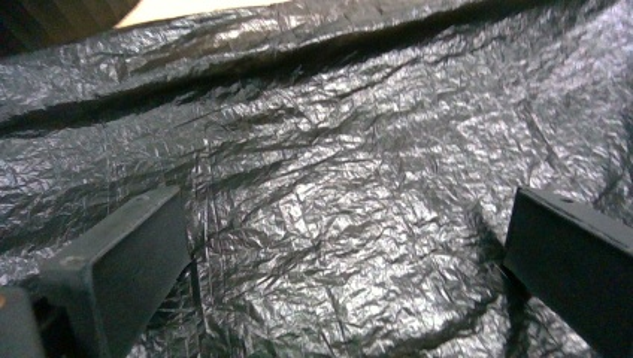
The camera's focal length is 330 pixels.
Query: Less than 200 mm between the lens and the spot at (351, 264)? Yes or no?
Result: yes
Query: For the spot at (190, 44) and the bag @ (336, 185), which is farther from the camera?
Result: the spot at (190, 44)
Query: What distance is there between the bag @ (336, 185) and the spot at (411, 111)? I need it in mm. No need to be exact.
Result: 42 mm
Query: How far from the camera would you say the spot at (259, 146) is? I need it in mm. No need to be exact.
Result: 114 mm
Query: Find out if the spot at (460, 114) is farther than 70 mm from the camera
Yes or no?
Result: yes
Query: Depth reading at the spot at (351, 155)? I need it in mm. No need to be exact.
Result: 112 mm
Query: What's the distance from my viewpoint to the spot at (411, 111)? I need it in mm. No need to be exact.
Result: 120 mm
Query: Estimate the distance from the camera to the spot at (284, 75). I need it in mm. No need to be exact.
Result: 128 mm
